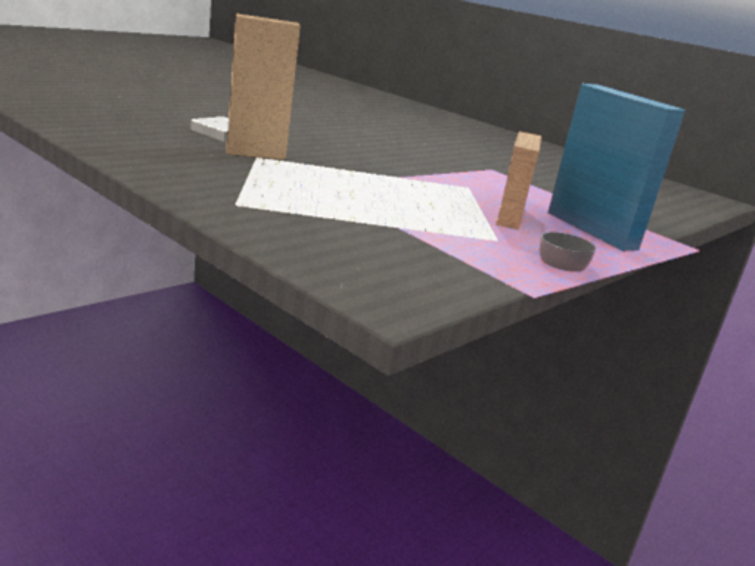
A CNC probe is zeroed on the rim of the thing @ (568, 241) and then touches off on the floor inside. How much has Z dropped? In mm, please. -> 21 mm
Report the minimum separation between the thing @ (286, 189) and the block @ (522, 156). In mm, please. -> 9 mm
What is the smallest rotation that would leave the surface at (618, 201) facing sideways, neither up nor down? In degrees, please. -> 0°
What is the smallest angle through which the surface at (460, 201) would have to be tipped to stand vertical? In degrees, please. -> 90°
